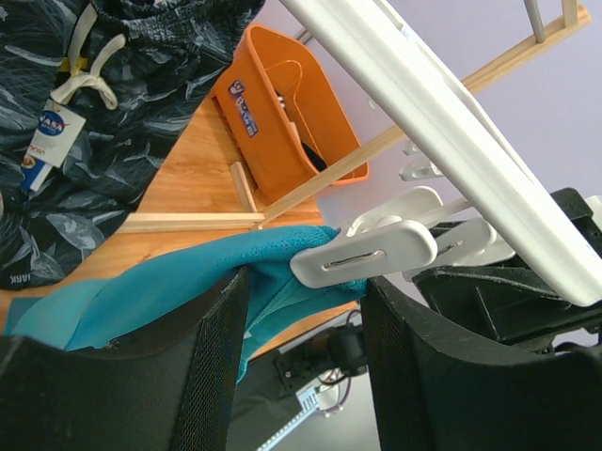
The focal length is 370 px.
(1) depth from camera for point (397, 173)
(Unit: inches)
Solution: 34.4
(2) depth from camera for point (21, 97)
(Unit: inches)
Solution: 14.1
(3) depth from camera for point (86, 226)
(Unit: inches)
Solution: 17.7
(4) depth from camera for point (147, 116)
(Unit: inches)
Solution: 16.9
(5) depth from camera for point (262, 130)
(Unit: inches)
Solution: 28.7
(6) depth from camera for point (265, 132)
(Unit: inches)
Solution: 28.6
